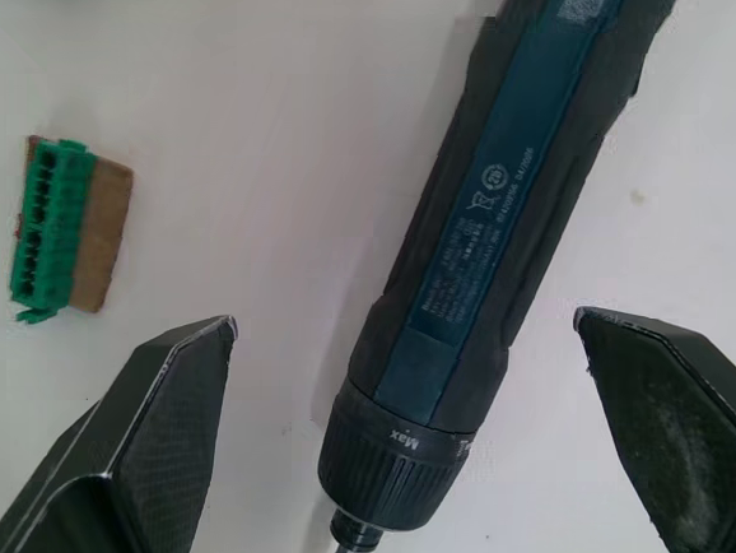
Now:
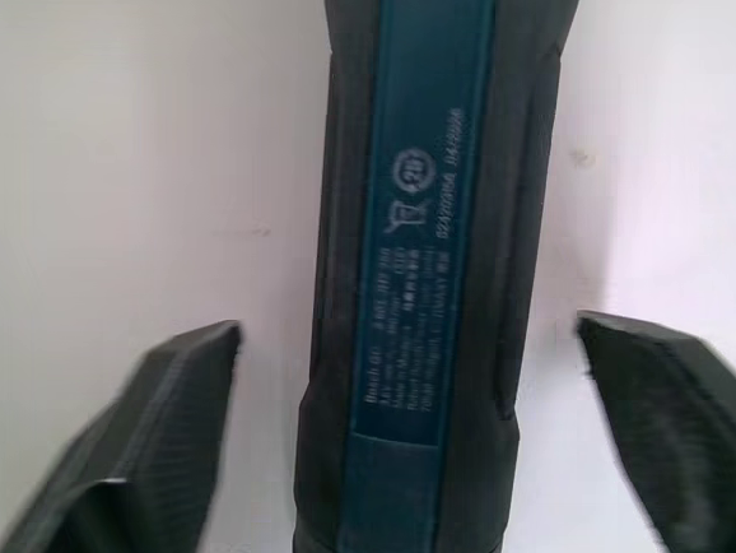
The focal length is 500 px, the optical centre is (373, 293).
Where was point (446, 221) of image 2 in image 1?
moved
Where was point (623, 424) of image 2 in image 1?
on the gripper
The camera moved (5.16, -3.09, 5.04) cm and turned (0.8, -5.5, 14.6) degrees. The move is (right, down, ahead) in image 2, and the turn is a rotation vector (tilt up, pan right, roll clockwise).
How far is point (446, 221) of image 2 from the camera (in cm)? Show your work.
In image 1: it moved, so can't triangulate
Depth by eye ≈ 7.0 cm
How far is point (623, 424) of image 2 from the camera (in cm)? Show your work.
In image 1: it moves with the camera, so can't triangulate
Depth by eye ≈ 8.4 cm
